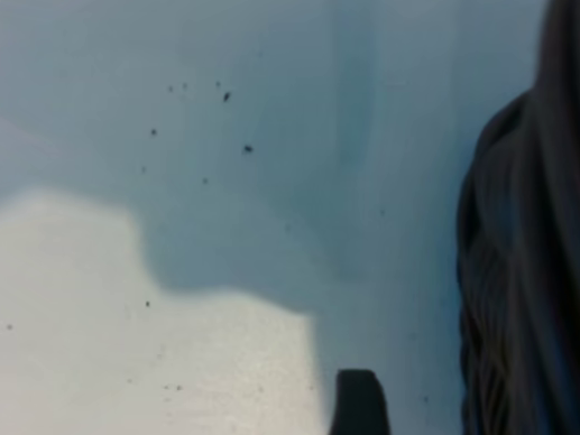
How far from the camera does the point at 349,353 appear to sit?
0.191 meters

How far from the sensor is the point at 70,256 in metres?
0.170

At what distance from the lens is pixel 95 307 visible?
17.3cm

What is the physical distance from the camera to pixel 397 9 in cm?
17.4

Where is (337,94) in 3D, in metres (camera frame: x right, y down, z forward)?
(0.014, -0.037, 0.175)

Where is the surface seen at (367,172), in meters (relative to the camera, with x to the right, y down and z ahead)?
(0.024, -0.014, 0.181)

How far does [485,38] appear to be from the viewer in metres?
0.180

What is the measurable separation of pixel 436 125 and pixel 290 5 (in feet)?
0.190

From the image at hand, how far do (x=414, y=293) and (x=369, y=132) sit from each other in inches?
2.16

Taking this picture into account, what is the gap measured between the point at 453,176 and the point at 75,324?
0.126m

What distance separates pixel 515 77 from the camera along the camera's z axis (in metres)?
0.184

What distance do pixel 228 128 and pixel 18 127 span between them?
59 millimetres

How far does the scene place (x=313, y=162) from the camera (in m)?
0.178

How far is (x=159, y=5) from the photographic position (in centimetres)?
16.2

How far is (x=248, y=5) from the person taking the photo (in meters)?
0.166

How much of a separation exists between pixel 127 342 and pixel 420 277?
95 mm

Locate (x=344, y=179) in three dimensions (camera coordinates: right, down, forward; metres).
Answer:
(0.017, -0.012, 0.181)
